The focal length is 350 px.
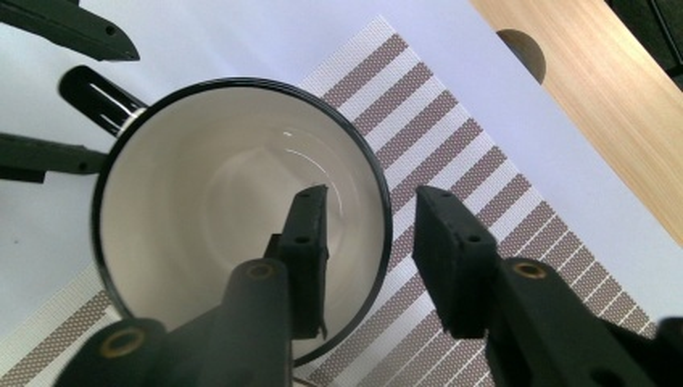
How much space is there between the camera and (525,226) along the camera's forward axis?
21.3 centimetres

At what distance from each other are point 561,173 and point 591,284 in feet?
0.235

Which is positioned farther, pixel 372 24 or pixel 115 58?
pixel 372 24

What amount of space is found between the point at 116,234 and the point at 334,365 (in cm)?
14.2

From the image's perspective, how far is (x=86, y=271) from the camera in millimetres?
189

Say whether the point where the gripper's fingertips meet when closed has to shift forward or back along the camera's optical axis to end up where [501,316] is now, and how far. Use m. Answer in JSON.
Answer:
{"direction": "back", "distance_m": 0.042}

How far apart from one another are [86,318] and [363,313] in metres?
0.170

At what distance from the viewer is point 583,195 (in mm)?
218

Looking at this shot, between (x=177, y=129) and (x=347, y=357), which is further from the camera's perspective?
(x=347, y=357)

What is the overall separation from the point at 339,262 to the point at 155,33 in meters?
0.167

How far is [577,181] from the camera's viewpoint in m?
0.218

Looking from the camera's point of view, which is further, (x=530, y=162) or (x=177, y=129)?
(x=530, y=162)

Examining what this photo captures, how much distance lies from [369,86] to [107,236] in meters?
0.157

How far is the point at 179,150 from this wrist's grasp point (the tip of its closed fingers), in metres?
0.077

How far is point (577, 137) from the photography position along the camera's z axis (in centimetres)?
22.0

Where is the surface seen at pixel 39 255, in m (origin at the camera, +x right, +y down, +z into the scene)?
(-0.163, 0.034, 0.188)

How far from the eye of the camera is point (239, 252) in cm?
19.4

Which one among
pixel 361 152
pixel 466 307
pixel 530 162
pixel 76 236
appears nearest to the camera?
pixel 466 307

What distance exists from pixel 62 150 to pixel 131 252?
0.132 ft

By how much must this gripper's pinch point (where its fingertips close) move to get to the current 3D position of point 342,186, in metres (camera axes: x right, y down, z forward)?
(-0.008, -0.010, 0.085)

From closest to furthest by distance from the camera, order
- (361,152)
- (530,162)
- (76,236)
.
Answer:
(361,152) → (76,236) → (530,162)

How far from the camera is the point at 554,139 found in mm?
218

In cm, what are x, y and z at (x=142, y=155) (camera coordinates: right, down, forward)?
(-6.3, -1.2, 11.1)

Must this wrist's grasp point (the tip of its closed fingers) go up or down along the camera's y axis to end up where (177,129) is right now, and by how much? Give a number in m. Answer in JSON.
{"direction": "up", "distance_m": 0.028}

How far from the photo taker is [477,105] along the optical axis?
0.214m

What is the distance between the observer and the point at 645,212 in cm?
22.2

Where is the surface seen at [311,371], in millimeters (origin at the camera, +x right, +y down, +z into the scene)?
(-17, 101, 198)
